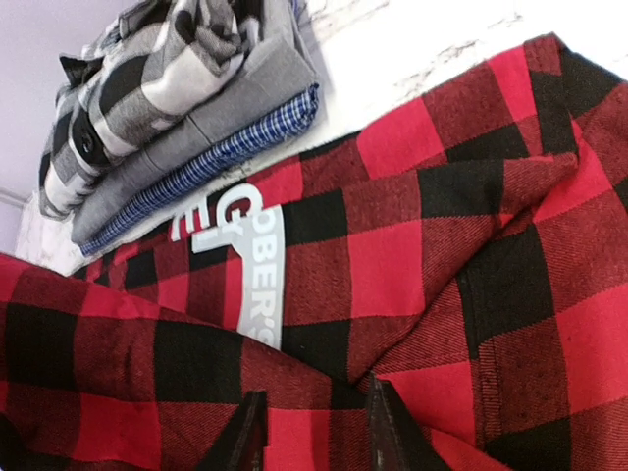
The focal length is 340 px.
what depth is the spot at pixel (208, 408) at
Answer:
0.125 meters.
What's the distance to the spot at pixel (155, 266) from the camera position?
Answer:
0.222 meters.
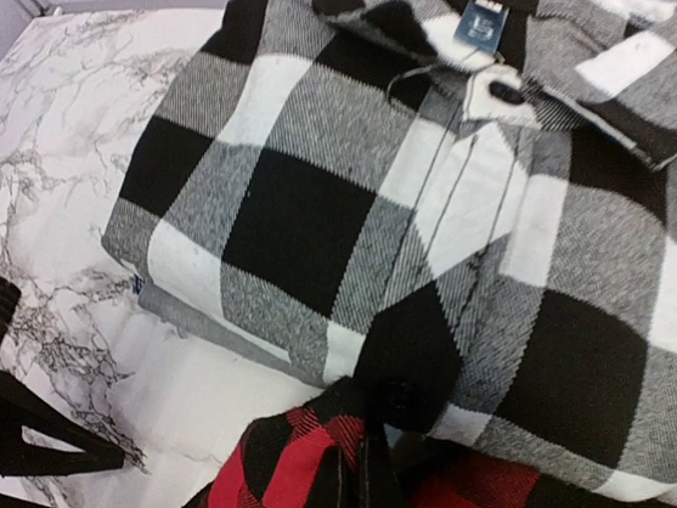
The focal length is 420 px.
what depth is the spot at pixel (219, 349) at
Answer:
0.210 meters.
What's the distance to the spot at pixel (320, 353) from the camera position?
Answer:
0.112 meters.
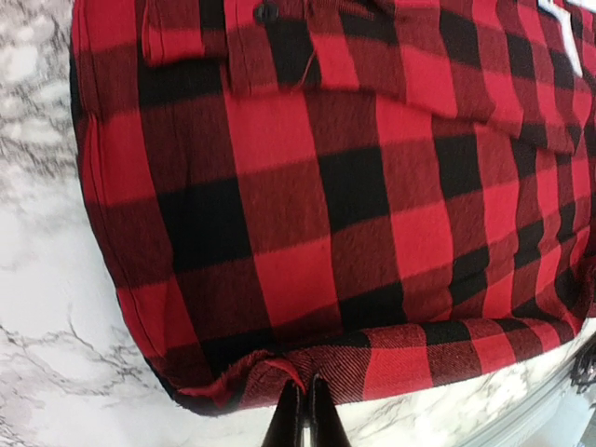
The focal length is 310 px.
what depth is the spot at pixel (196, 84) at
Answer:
0.129 meters.
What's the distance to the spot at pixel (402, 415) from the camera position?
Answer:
0.208 meters.
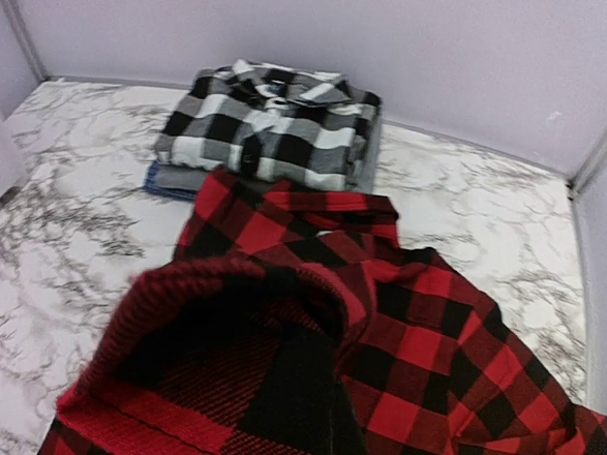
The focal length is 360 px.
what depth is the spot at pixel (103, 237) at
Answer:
0.413 meters.
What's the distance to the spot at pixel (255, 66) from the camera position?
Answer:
0.459 meters.
